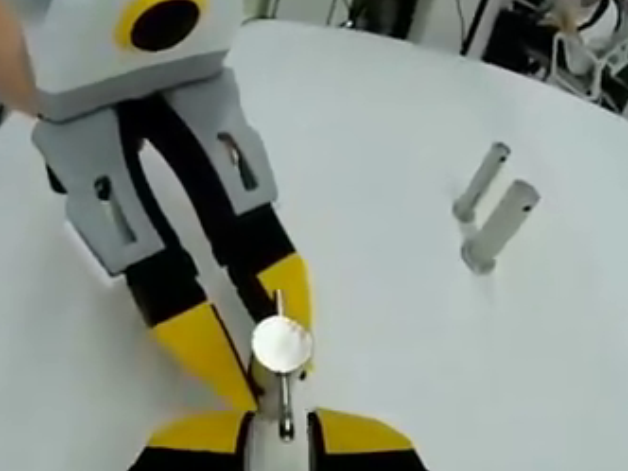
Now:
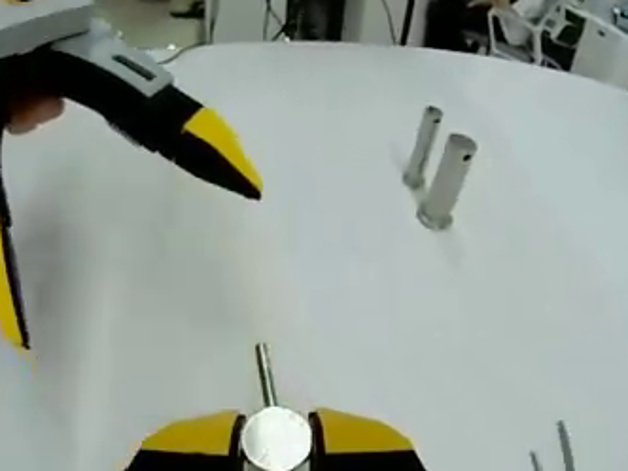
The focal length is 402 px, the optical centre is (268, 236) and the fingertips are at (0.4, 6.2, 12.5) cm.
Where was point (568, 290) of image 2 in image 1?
[589, 359]
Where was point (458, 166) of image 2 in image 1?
[516, 214]
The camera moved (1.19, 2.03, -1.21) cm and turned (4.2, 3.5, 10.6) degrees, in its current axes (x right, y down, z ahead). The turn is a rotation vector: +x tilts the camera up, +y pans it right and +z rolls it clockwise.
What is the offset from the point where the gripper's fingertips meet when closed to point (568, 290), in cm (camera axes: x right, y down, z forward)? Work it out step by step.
Same point in image 1: (589, 359)
Lens distortion: too large to triangulate
Depth ≈ 21.8 cm
Right of the camera ≈ 20.6 cm
Down from the camera ≈ 3.7 cm
Offset = (right, down, depth) − fingertips = (20.6, 3.7, 21.8) − (0.4, 6.2, 12.5) = (20.2, -2.5, 9.3) cm
Between the fingers? no
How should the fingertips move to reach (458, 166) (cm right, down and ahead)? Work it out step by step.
Same point in image 1: (516, 214)
Lens distortion: noticeable, but triangulation still works here
With the camera's turn undone = (516, 214) rotated by (-4.2, -3.5, -10.6) degrees = (477, 202)
Parallax in y = 202 − 166 = 36 px
Pixels from centre = 202 − 236 = -34 px
Depth = (focal length × move down − pixels from centre × move ahead) / parallax = (402 × 2.03 − (-34) × (-1.21)) / 36 = (816.06 − 41.14) / 36 = 774.92 / 36 = 21.5 cm
Right of the camera ≈ 11.2 cm
Down from the camera ≈ -4.1 cm
Offset = (right, down, depth) − fingertips = (11.2, -4.1, 21.5) − (0.4, 6.2, 12.5) = (10.8, -10.3, 9.0) cm
Between the fingers? no
